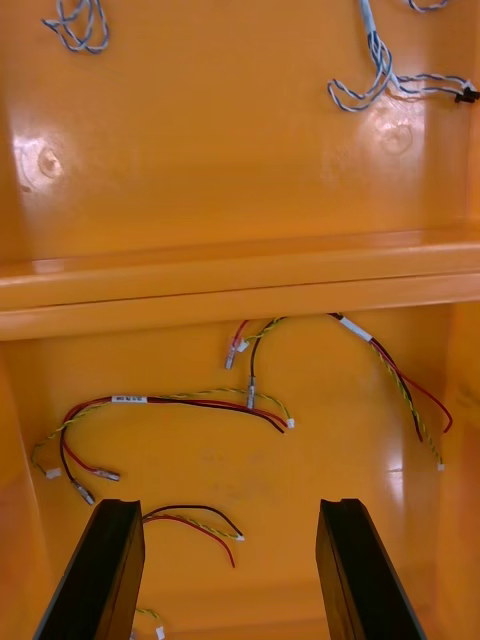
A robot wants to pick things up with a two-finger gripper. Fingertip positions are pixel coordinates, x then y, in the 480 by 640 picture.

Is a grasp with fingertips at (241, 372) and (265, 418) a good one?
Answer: No

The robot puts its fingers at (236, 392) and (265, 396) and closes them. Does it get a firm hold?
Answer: Yes

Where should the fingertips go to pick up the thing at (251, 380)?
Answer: [[231, 387], [271, 389]]

